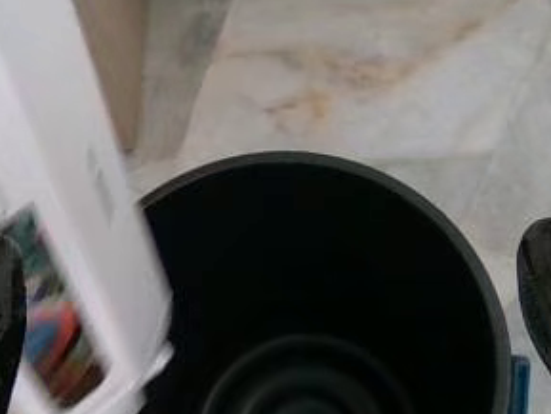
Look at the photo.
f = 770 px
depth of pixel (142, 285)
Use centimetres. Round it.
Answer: 38
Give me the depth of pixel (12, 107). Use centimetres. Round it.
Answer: 26
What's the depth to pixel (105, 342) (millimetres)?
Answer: 346
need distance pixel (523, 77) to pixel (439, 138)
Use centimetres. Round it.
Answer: 12
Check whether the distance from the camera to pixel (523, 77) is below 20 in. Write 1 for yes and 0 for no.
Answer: 0
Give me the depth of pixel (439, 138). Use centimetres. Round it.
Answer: 87
